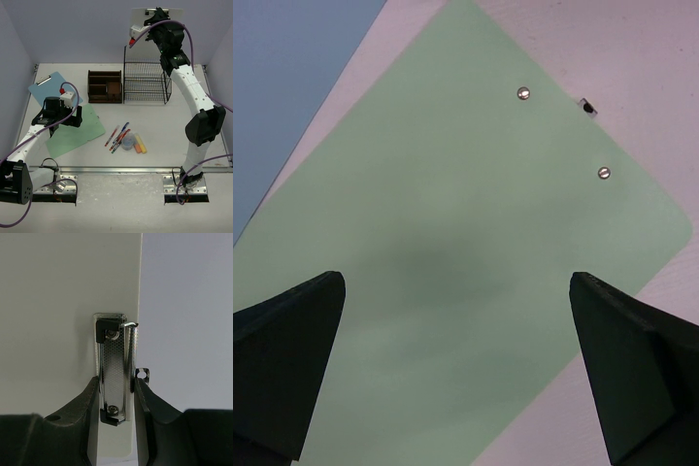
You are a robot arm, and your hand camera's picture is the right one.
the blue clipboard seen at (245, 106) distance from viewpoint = 9 in
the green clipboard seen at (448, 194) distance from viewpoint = 10 in
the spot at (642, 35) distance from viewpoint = 10 in
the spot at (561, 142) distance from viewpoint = 10 in
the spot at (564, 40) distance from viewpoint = 10 in
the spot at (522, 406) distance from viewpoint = 10 in
